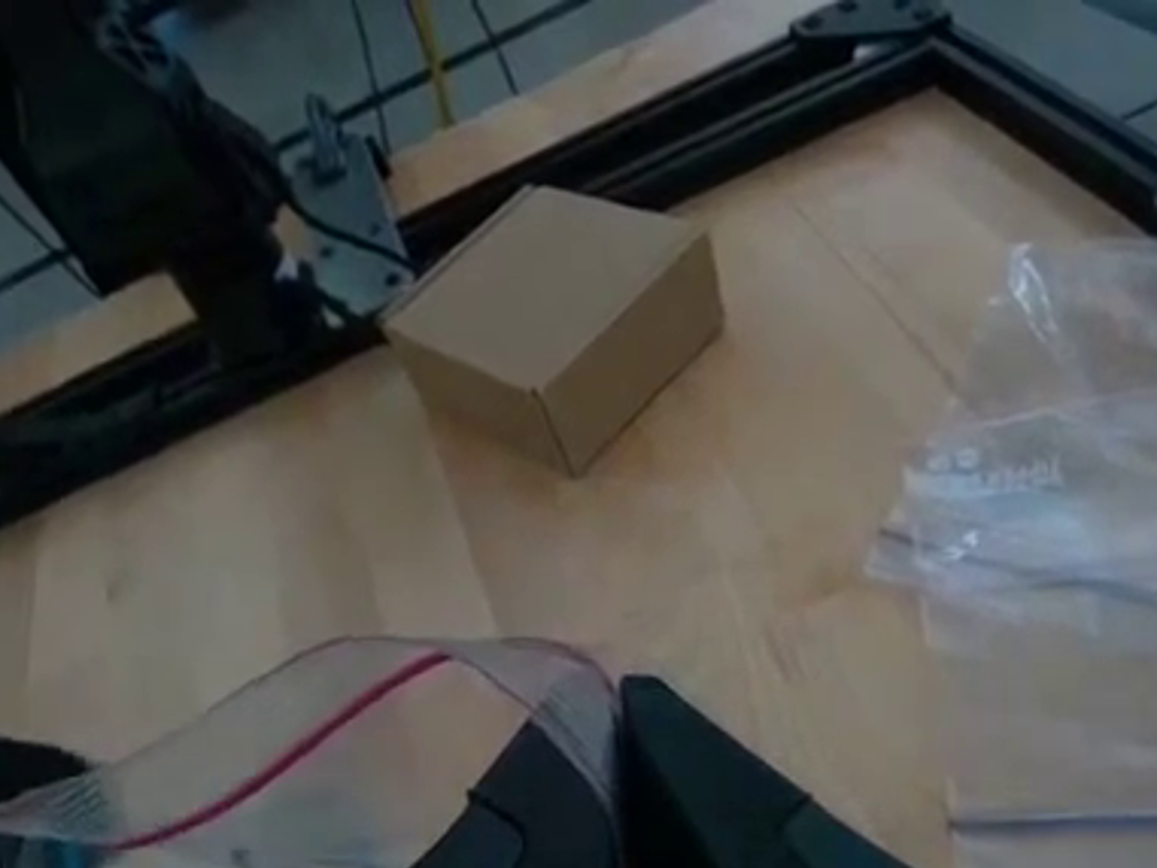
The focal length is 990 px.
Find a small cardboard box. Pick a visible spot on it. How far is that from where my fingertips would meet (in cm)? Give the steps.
Where the fingertips would meet: pixel (603, 717), depth: about 10.9 cm
Small cardboard box: pixel (560, 320), depth: about 39.8 cm
Ahead = object depth - fingertip depth = 39.8 - 10.9 = 28.9 cm
Right of the fingertips: about 1.1 cm
Down from the fingertips: about -11.1 cm
Total distance = sqrt(ahead^2 + right^2 + down^2) = sqrt(28.9^2 + 1.1^2 + (-11.1)^2) = 31.0 cm
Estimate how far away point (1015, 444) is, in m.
0.350
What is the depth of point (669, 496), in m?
0.392
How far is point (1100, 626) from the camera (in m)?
0.300
